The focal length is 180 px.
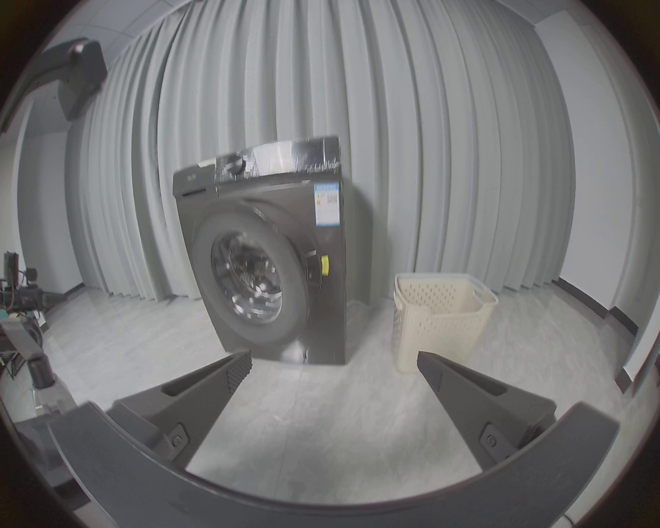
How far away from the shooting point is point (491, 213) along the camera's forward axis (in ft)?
2.911

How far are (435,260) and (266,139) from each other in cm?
124.8

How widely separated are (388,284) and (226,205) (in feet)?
3.395

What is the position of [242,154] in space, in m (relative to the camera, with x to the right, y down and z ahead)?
(-0.256, -0.321, 0.442)

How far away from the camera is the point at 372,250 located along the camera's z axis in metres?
1.026

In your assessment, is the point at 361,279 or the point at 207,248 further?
the point at 361,279

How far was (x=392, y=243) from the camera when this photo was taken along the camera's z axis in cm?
106.2

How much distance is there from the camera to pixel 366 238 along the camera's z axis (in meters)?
1.020

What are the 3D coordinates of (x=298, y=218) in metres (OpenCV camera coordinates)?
(-0.090, -0.130, 0.501)

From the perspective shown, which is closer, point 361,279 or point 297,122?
point 297,122

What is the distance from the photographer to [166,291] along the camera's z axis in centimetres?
119.9

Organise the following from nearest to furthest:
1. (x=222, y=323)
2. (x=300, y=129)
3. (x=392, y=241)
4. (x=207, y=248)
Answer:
(x=207, y=248) → (x=222, y=323) → (x=300, y=129) → (x=392, y=241)

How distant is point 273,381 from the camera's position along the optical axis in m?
0.654

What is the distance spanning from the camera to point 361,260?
42.95 inches

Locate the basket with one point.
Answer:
[441,313]

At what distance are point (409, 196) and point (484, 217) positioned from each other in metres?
0.551

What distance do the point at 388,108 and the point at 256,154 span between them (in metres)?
0.828

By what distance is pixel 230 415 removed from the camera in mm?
485
